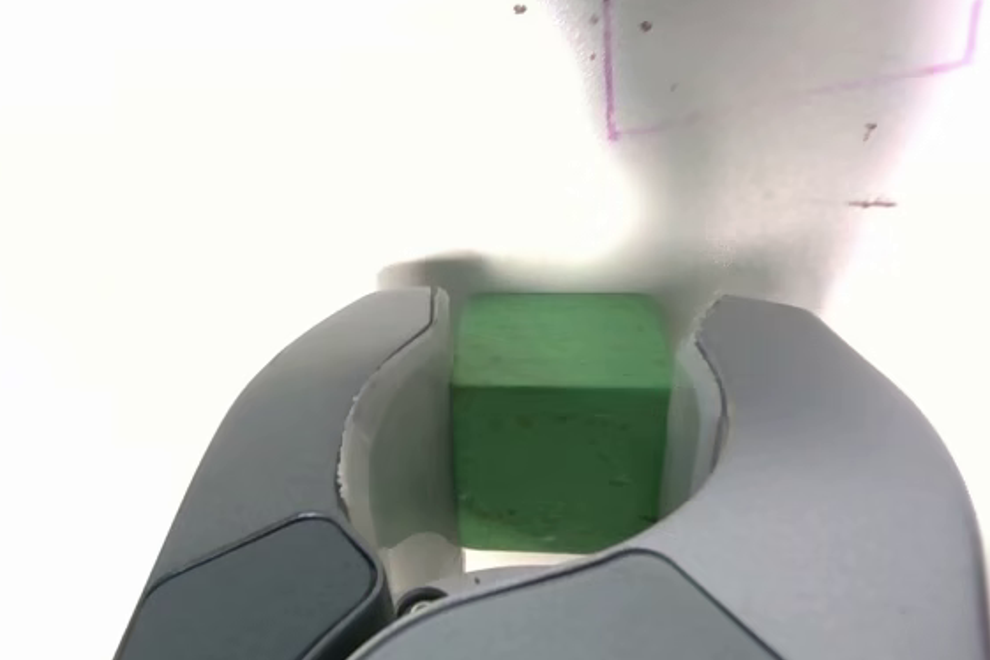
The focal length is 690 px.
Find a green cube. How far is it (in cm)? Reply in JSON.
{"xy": [560, 422], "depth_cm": 11.2}
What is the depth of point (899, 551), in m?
0.06
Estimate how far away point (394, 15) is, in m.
0.12
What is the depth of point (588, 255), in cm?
14.1
